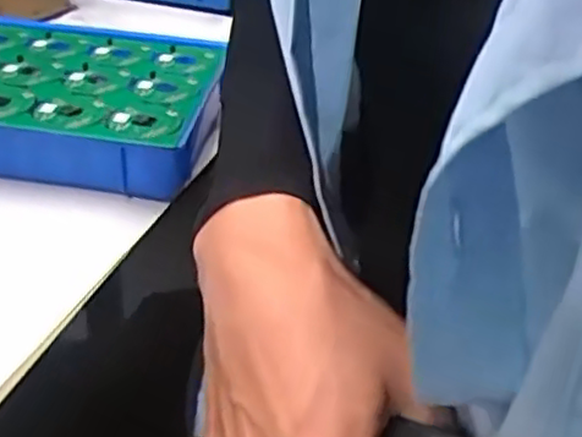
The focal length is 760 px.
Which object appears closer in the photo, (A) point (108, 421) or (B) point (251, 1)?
(B) point (251, 1)

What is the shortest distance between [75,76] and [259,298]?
9.63 inches

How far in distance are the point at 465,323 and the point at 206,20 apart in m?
0.55

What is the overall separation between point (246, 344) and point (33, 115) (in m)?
0.21

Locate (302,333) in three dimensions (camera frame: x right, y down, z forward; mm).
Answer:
(4, 39, 260)

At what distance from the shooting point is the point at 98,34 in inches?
19.87

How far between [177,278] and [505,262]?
1.576 feet

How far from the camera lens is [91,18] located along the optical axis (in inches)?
27.22

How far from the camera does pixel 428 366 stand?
0.707 ft

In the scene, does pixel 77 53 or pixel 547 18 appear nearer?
pixel 547 18

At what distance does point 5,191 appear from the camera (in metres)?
0.43

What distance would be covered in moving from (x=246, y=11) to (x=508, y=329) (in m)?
0.24

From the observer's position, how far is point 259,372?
0.26 m

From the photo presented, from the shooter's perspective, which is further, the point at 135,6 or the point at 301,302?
the point at 135,6

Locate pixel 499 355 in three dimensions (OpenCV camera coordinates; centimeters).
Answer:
(5.6, 3.7, 21.1)

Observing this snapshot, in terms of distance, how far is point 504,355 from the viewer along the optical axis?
21.1 cm

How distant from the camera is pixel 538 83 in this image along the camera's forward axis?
0.455ft

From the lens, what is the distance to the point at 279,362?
0.26 m

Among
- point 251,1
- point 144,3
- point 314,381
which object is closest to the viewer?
point 314,381

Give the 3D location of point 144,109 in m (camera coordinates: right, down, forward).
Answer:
(-0.081, -0.061, 0.419)

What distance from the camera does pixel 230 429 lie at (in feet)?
0.90

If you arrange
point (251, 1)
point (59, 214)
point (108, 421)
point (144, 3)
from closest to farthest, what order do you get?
1. point (251, 1)
2. point (59, 214)
3. point (108, 421)
4. point (144, 3)
